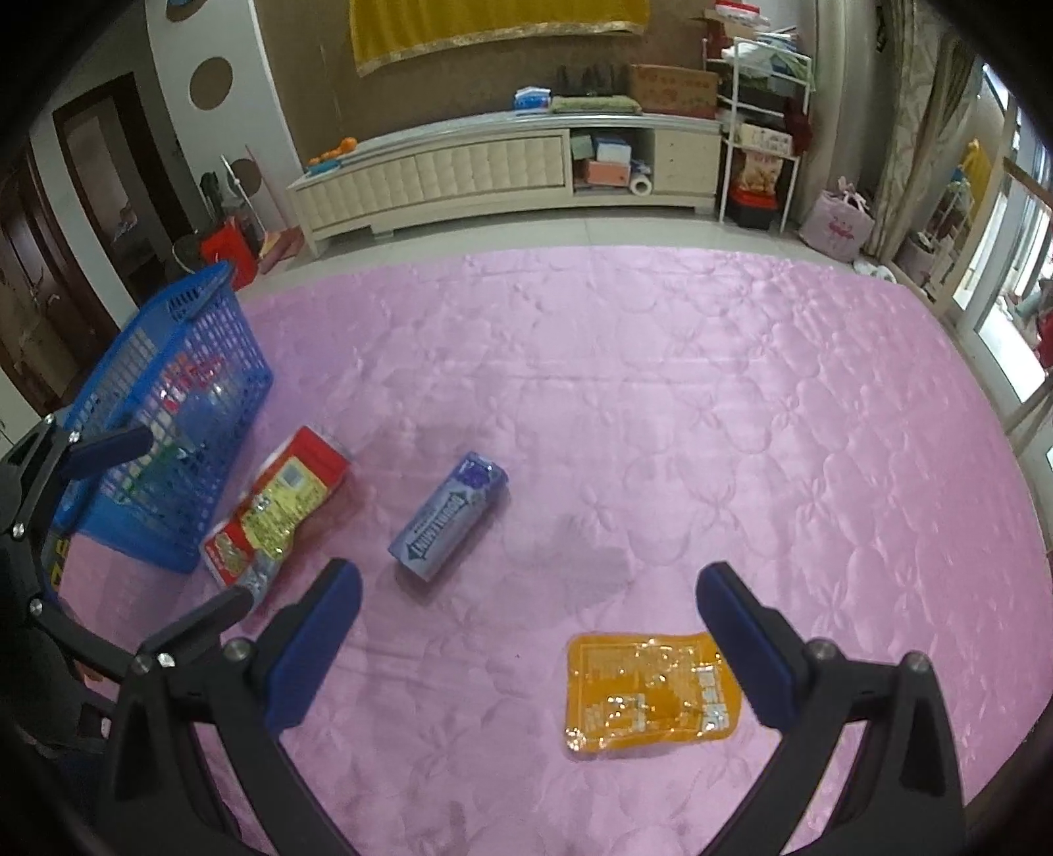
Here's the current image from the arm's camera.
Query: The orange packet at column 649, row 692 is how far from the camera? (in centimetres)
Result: 15.7 centimetres
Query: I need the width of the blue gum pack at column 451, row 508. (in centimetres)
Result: 3.0 centimetres
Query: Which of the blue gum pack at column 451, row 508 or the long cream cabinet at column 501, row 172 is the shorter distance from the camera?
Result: the blue gum pack
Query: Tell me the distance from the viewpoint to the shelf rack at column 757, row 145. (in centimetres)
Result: 93.4 centimetres
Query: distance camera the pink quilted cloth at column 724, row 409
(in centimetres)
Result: 25.1 centimetres
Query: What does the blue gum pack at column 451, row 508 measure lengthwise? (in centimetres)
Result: 7.6 centimetres
